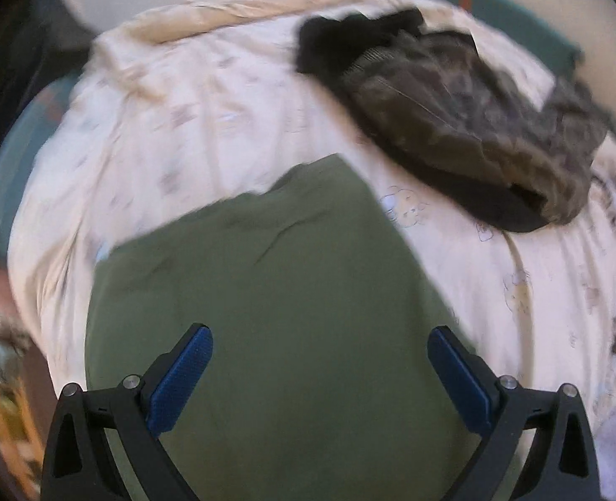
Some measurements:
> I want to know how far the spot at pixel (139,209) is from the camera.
294 mm, roughly.
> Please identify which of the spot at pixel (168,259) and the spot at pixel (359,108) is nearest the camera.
The spot at pixel (168,259) is closer to the camera.
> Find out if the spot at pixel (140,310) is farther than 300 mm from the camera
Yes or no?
no
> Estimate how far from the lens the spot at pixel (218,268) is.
Around 226 mm.
